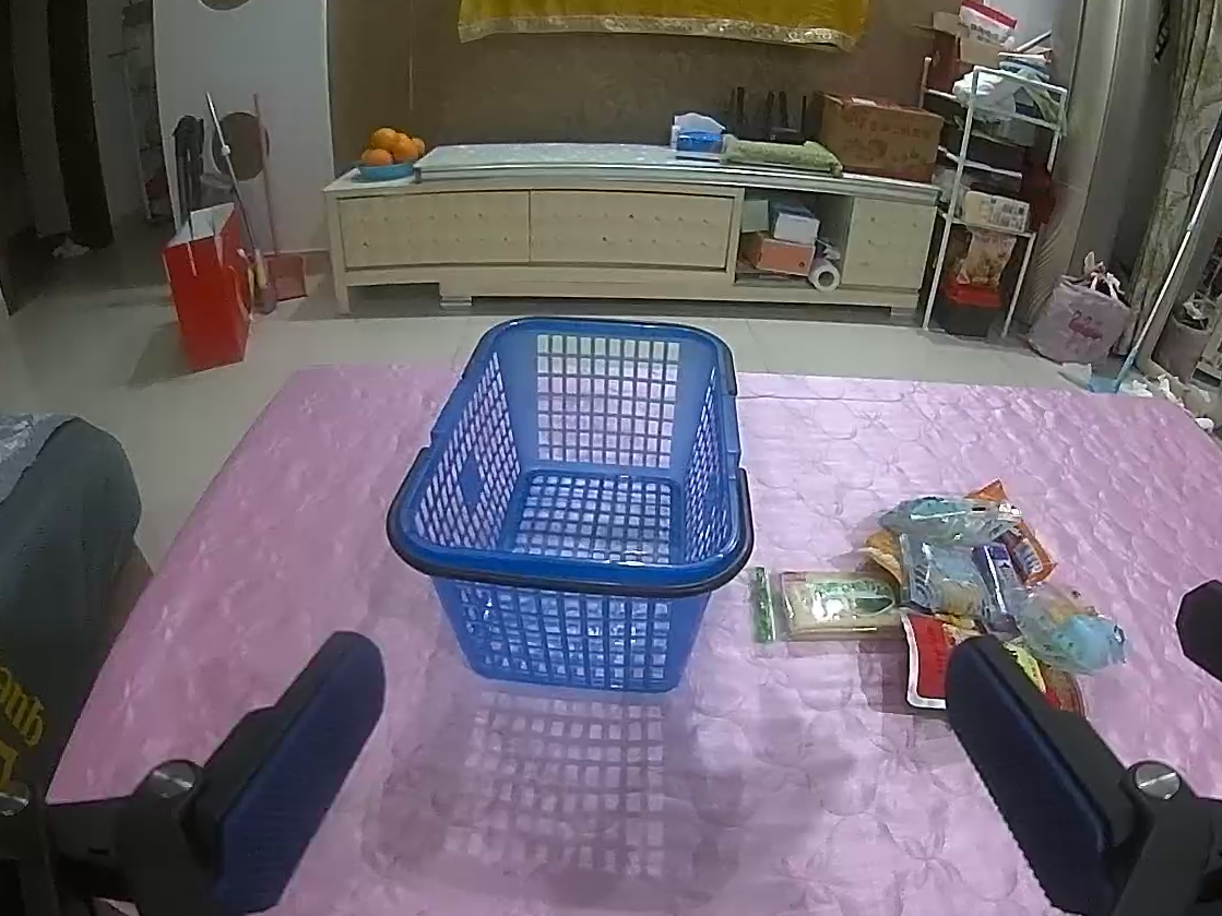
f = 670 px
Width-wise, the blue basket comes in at 18.1 centimetres.
